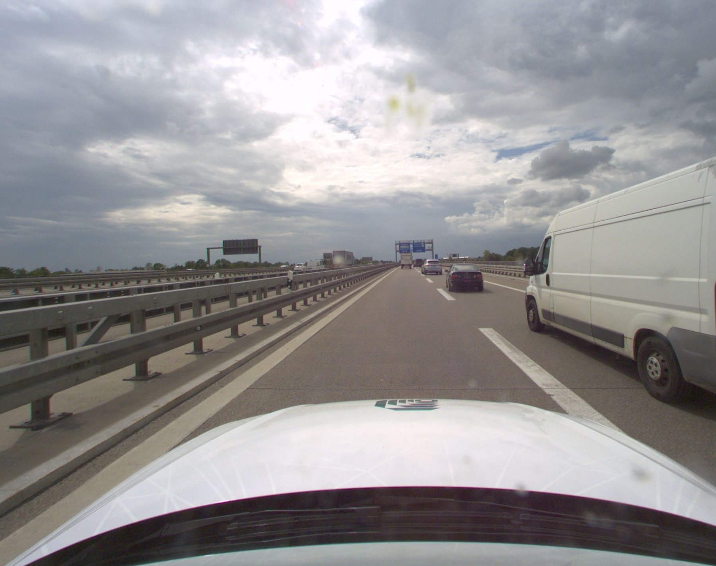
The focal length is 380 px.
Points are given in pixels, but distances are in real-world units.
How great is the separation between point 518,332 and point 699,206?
480 cm

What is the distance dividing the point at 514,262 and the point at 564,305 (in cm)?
3004

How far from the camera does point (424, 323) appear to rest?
912cm

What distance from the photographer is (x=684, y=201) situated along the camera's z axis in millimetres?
3326

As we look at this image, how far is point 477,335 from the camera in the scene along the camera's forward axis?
7566mm

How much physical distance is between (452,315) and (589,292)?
5.16 metres

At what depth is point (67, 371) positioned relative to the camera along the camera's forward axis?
12.5 ft

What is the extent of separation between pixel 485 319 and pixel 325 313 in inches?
180

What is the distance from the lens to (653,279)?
3.75 m

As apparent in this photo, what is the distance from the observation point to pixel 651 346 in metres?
3.80

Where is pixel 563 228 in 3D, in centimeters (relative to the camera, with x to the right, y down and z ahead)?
(356, -91, 620)

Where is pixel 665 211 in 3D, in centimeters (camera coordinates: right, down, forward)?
(319, -73, 360)

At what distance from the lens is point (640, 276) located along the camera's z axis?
13.0ft

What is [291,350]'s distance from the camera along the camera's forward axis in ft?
22.4

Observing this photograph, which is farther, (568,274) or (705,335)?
(568,274)

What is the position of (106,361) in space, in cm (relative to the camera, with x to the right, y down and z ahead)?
(-247, 75, 423)

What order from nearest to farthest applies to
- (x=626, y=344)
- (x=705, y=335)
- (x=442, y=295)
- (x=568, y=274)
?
(x=705, y=335) < (x=626, y=344) < (x=568, y=274) < (x=442, y=295)

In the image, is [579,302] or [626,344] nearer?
[626,344]

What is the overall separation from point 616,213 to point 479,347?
298cm

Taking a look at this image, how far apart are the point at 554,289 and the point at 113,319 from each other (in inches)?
256

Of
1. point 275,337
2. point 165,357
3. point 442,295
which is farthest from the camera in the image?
point 442,295

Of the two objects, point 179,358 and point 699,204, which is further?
point 179,358

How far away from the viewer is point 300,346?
23.3 feet
